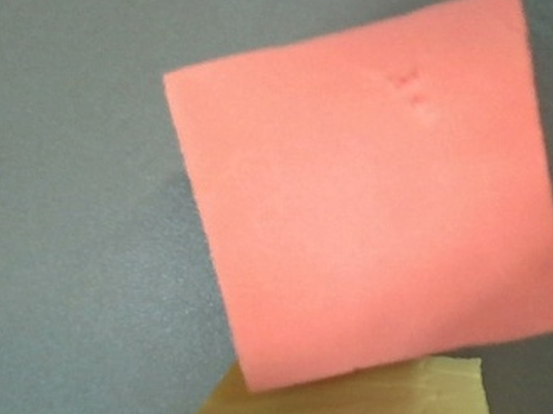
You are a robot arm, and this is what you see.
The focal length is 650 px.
> The point at (404, 165) — depth?
A) 0.30m
B) 0.11m
C) 0.18m
B
> Any idea how far the point at (404, 165) is from the point at (76, 327)?
A) 0.24m
B) 0.13m
B
> How far do you reckon the point at (309, 153) is from the point at (89, 307)?
A) 0.11m
B) 0.04m
C) 0.07m
A
> Which one is closer to the lens, the point at (76, 327) or the point at (294, 62), in this image?
A) the point at (76, 327)
B) the point at (294, 62)
B
> Which lies at a shorter distance from the camera: the point at (89, 307) or the point at (511, 334)?
A) the point at (511, 334)
B) the point at (89, 307)
A
> Could you figure out which of the point at (228, 54) and the point at (309, 153) is farther away?
A) the point at (228, 54)
B) the point at (309, 153)
A
> distance the point at (228, 54) and the point at (511, 334)
A) 0.11m
B) 0.17m
C) 0.25m
A
